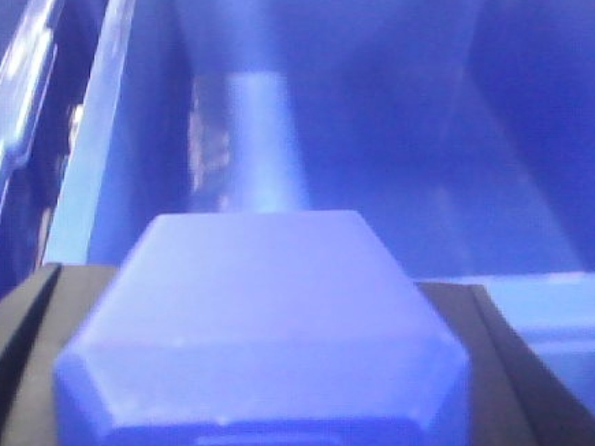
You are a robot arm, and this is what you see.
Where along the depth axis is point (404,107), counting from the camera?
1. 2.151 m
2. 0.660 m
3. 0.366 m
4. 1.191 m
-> 2
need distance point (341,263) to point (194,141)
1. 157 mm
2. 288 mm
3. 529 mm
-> 3
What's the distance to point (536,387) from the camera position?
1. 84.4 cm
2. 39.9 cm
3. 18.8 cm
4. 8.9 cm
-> 4
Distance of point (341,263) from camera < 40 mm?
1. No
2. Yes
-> 1
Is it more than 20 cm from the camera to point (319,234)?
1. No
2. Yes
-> 1
